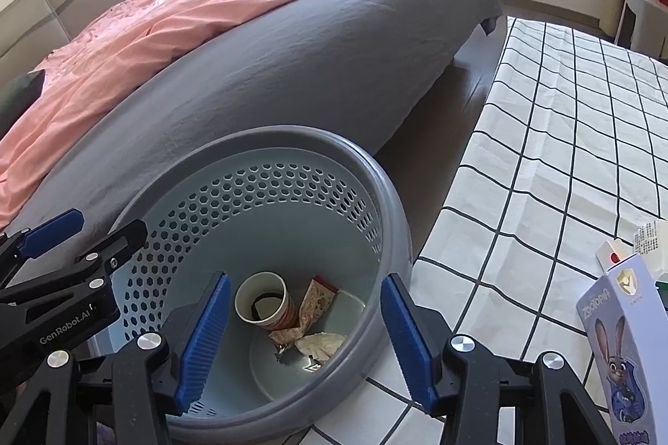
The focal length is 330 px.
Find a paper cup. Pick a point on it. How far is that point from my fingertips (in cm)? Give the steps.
Where the fingertips would meet: at (309, 287), depth ≈ 12.9 cm
Paper cup: at (263, 302), depth ≈ 41.7 cm
Forward = object depth - fingertip depth = 41.7 - 12.9 = 28.8 cm
Right of the fingertips ≈ -5.8 cm
Down from the fingertips ≈ 10.4 cm
Straight-line distance = sqrt(forward^2 + right^2 + down^2) = sqrt(28.8^2 + (-5.8)^2 + 10.4^2) = 31.2 cm
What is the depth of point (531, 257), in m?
0.166
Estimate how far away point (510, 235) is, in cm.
17.8
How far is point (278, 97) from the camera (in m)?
0.411
